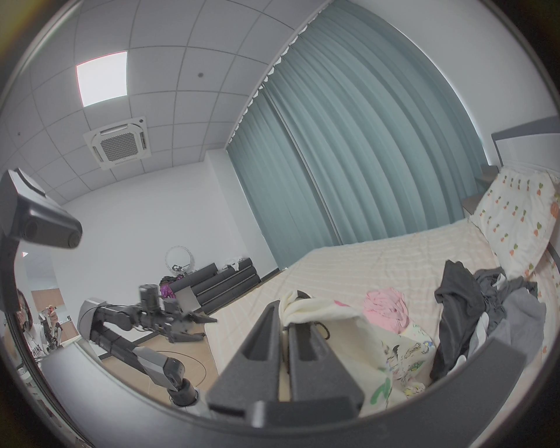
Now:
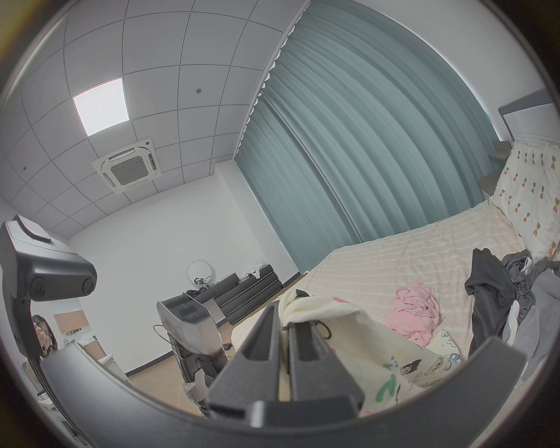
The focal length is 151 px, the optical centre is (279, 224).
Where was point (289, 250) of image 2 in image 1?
[270, 245]
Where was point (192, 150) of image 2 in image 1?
[185, 133]
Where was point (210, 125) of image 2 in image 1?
[206, 111]
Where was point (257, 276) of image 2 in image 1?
[236, 269]
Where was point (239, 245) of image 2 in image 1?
[221, 236]
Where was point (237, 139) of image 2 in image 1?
[231, 128]
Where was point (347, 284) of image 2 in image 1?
[322, 282]
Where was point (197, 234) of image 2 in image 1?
[179, 220]
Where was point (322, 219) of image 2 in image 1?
[306, 218]
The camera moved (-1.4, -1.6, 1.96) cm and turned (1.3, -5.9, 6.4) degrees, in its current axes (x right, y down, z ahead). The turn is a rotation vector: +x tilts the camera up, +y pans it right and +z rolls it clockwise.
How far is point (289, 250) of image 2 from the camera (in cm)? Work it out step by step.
Same point in image 1: (270, 245)
Lens distortion: small
With the camera's turn undone = (270, 245) rotated by (-1.3, 5.9, -6.4) degrees = (288, 249)
Parallax in x = 288 - 289 = -1 px, too small to triangulate
Depth by eye ~ 295.4 cm
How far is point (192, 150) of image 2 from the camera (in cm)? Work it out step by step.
Same point in image 1: (185, 133)
Lens distortion: too large to triangulate
Depth by eye ~ 223.9 cm
